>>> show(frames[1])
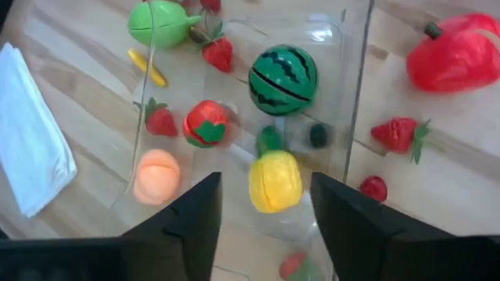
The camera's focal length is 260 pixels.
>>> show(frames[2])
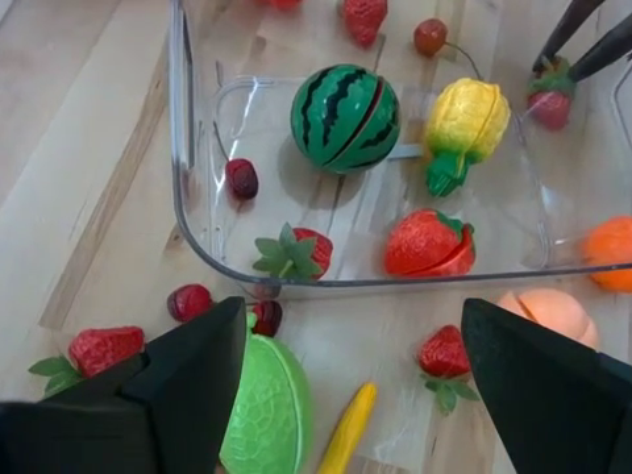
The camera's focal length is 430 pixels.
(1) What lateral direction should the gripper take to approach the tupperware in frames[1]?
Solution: Right
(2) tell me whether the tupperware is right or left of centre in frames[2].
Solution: Right
